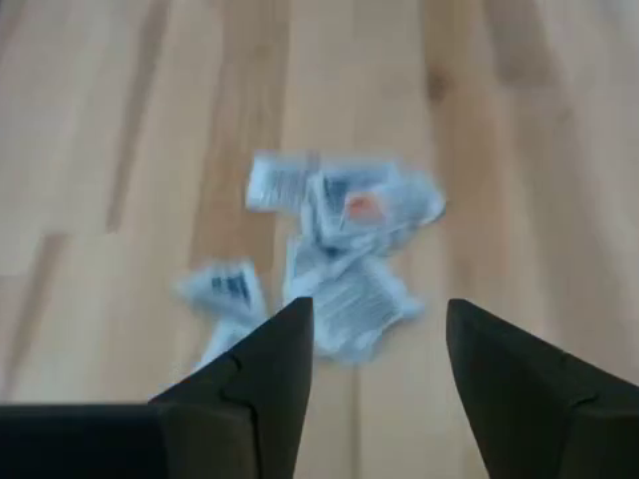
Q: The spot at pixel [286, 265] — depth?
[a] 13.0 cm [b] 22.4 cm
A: [b] 22.4 cm
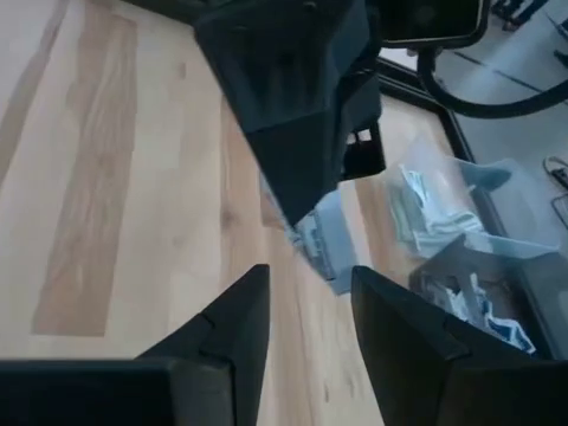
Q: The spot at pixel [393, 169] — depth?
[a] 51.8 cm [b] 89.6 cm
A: [a] 51.8 cm
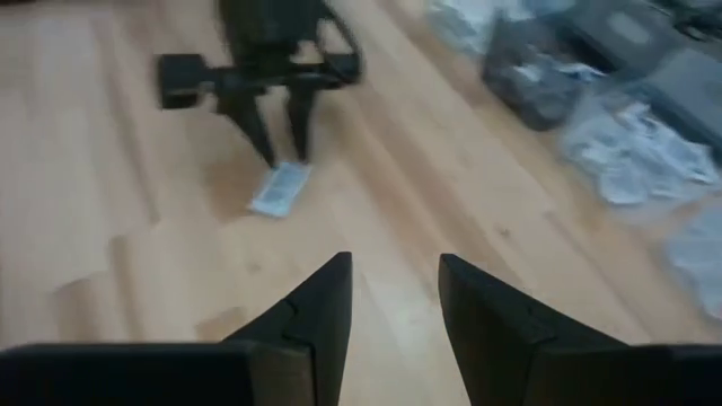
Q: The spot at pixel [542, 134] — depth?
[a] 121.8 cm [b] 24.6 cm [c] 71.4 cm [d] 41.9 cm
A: [d] 41.9 cm
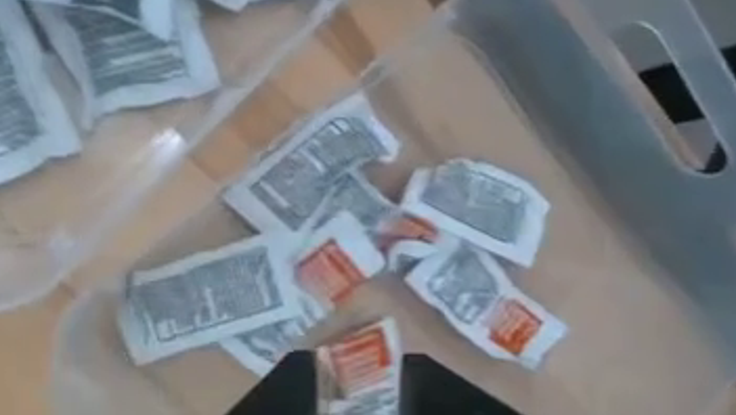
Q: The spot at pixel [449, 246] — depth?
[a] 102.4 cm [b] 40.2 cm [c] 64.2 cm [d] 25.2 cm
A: [d] 25.2 cm
